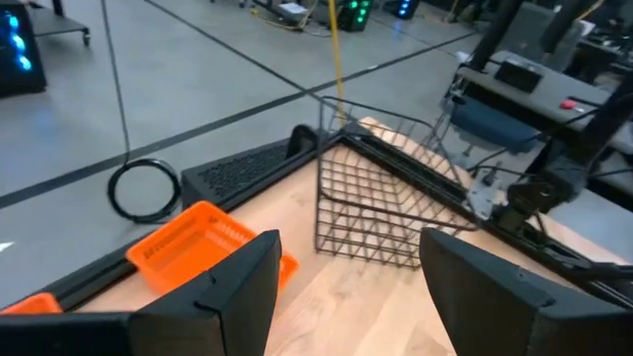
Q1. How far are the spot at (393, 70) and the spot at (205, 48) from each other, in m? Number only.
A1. 2.0

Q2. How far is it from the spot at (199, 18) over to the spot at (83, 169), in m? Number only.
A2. 2.5

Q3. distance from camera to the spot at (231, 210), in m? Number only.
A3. 0.5

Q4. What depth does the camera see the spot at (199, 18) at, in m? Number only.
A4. 3.5

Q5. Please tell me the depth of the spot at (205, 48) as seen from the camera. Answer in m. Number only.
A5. 3.0

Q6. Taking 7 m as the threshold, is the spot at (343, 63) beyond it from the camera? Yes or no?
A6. no

